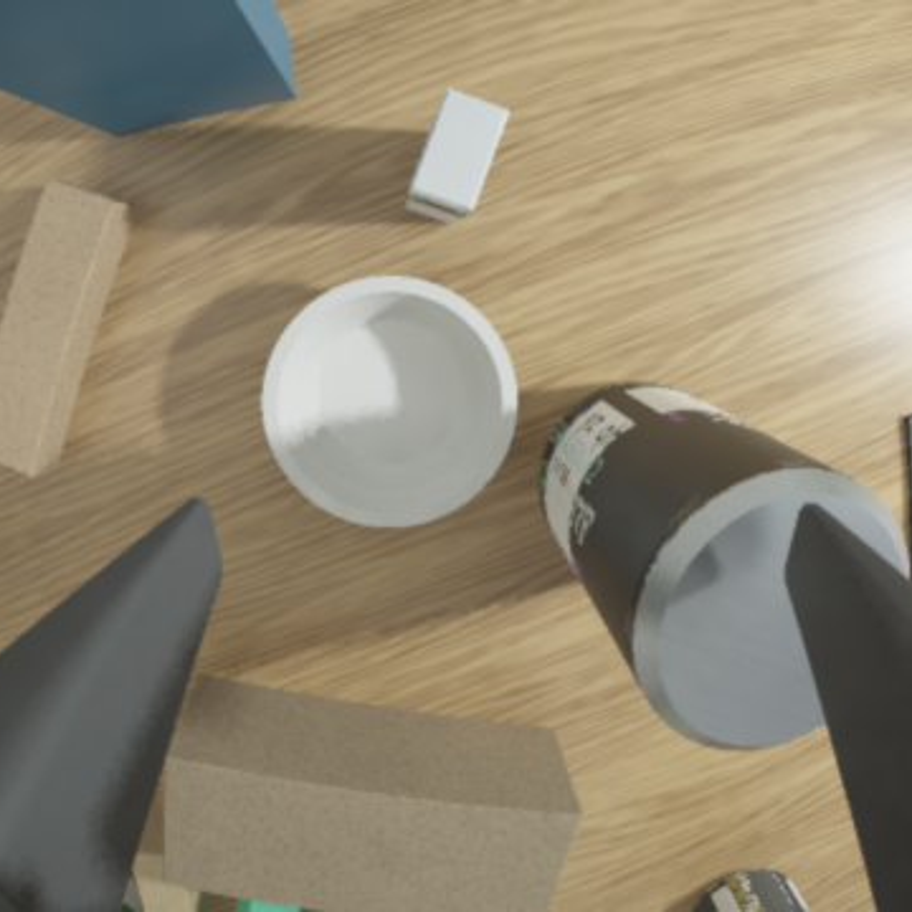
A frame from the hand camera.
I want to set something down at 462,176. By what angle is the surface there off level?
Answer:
About 0 degrees.
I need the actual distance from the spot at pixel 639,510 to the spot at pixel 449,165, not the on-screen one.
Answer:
About 3.5 in.
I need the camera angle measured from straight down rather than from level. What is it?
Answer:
About 14 degrees.
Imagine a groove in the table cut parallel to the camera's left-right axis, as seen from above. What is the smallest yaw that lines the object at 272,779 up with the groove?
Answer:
About 12 degrees.
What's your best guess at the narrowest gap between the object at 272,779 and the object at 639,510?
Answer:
About 2.7 in.
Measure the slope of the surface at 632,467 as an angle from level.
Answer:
About 90 degrees.
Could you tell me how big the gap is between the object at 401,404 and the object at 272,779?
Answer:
About 3.0 in.
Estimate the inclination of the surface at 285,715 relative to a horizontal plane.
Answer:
About 90 degrees.
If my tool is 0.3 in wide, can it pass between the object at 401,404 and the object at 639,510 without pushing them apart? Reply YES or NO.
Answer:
YES.
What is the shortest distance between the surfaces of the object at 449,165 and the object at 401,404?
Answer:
About 0.8 in.
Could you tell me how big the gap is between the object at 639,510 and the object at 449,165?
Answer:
About 2.7 in.
